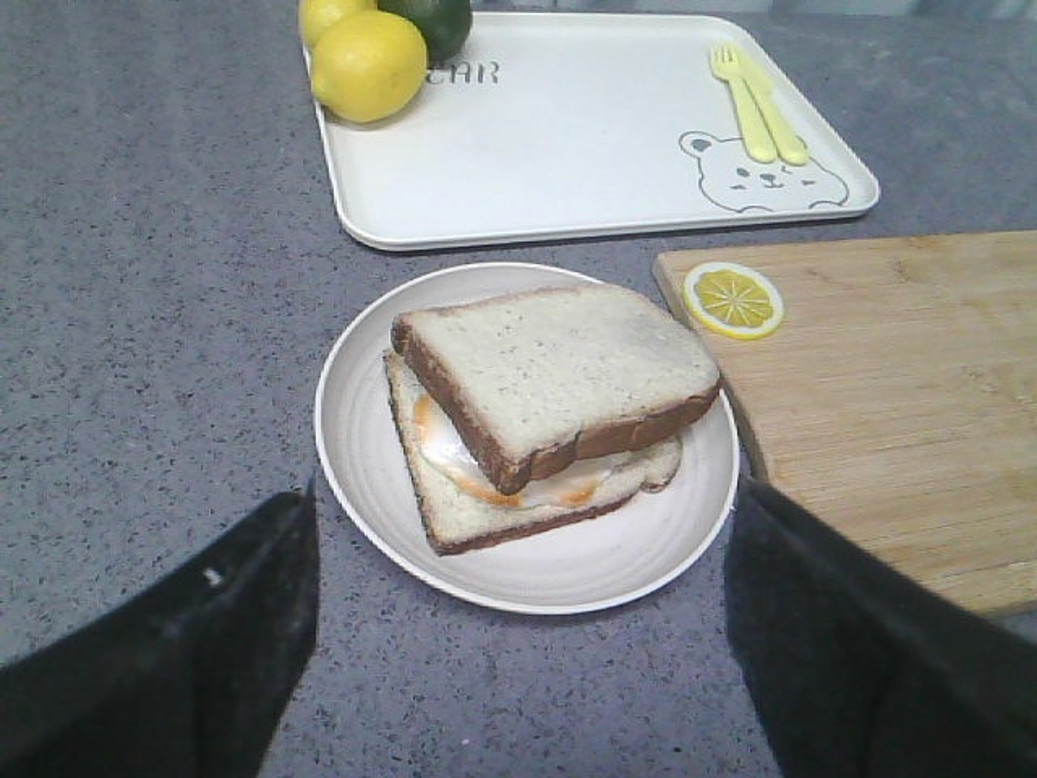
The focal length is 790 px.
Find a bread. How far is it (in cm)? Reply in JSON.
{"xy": [548, 380], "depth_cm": 34.9}
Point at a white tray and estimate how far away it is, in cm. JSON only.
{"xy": [574, 125], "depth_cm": 58.9}
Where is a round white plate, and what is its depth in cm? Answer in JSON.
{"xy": [600, 563], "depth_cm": 35.1}
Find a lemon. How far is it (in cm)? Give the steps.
Location: (733, 299)
Endpoints: (684, 283), (783, 316)
Apparent size = sqrt((783 - 684)**2 + (316 - 283)**2) = 104 px
Actual size ~ 6.1 cm
Distance from the camera = focal length * actual size / apparent size = 790 * 6.1 / 104 = 46.3 cm
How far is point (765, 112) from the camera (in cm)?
62.6
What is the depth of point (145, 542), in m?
0.33
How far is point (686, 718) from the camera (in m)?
0.32
